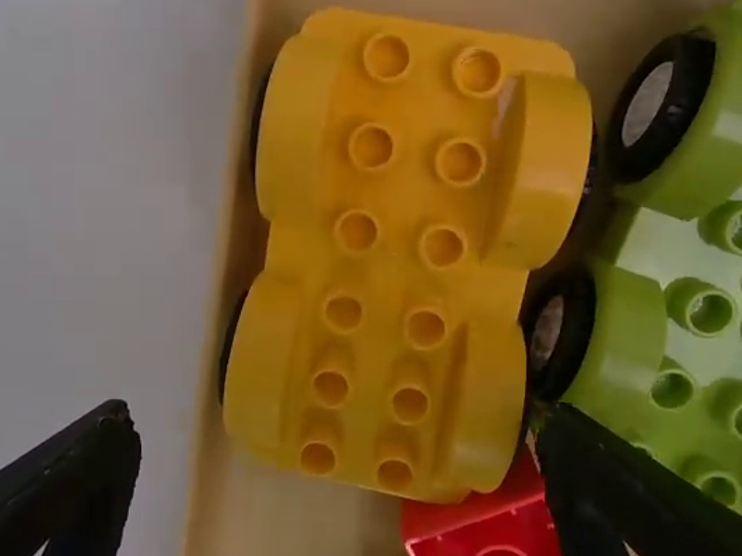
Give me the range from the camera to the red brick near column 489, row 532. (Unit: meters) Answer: The depth is 0.115 m.
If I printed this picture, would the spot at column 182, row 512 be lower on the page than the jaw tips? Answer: Yes.
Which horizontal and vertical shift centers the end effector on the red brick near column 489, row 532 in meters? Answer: Jog 0.033 m right and 0.034 m down.
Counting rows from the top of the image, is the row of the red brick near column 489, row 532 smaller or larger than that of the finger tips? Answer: The row number is larger for the red brick near column 489, row 532.
